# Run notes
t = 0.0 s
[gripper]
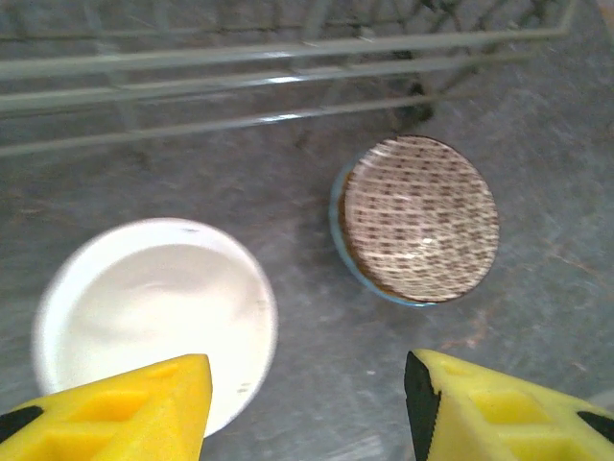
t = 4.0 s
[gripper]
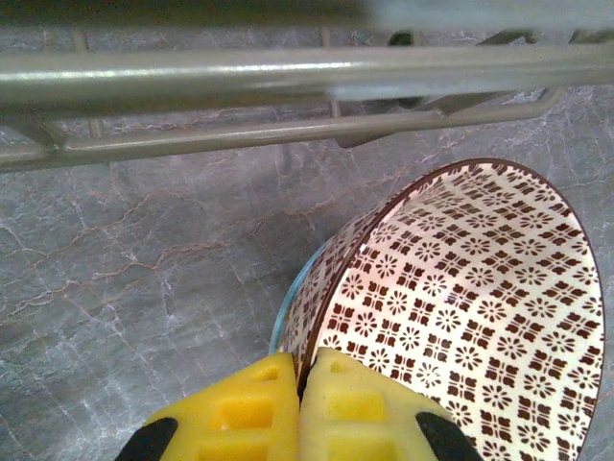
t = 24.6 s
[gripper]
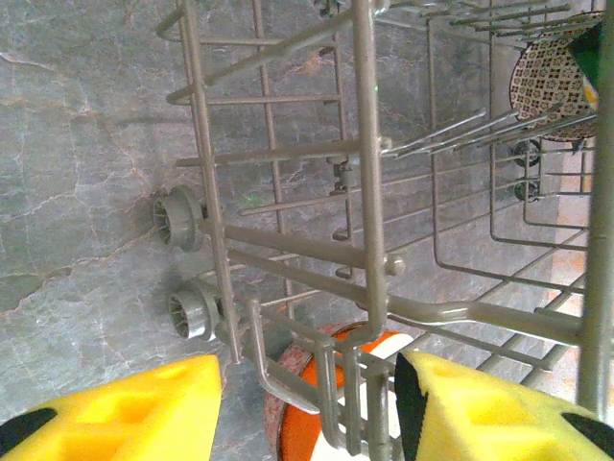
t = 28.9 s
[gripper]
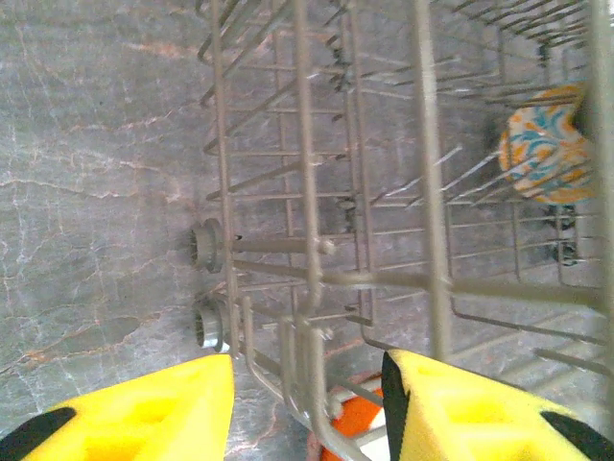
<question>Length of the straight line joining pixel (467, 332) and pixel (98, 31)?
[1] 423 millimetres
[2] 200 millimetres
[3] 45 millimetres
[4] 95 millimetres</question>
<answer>1</answer>
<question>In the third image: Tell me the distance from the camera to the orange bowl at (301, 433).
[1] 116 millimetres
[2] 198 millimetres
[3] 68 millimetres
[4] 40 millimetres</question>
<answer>2</answer>
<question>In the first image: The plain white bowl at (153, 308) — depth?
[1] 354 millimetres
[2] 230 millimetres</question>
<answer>2</answer>
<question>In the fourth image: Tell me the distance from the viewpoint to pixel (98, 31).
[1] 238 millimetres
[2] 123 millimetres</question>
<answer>1</answer>
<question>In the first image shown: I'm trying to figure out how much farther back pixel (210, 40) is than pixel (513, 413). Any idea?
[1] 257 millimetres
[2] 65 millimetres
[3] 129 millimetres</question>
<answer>1</answer>
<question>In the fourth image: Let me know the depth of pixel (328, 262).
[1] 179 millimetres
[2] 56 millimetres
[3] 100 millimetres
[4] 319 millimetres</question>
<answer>4</answer>
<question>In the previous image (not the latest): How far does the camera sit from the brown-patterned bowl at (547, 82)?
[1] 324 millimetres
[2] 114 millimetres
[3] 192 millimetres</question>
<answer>1</answer>
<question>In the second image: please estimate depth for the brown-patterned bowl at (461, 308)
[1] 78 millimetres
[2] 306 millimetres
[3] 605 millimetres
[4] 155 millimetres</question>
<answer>4</answer>
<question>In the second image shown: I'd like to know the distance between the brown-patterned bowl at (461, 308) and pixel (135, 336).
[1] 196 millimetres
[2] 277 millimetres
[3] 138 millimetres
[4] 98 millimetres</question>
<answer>3</answer>
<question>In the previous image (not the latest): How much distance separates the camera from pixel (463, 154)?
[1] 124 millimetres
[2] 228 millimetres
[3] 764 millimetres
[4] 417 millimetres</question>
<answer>4</answer>
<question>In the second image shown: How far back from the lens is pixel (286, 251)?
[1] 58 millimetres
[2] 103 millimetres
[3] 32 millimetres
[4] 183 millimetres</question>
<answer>4</answer>
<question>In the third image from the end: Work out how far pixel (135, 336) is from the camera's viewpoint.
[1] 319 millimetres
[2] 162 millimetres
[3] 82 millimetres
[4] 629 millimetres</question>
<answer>2</answer>
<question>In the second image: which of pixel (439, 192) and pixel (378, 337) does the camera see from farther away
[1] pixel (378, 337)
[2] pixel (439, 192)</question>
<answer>1</answer>
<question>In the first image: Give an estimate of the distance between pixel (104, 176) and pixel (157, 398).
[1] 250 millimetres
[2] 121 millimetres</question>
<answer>1</answer>
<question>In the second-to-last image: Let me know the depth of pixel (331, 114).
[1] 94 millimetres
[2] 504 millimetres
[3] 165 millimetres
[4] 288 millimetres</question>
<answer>4</answer>
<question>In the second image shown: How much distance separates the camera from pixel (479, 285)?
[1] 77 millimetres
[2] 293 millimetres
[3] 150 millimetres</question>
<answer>3</answer>
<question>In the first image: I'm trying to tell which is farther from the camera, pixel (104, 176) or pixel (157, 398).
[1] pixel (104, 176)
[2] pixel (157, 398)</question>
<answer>1</answer>
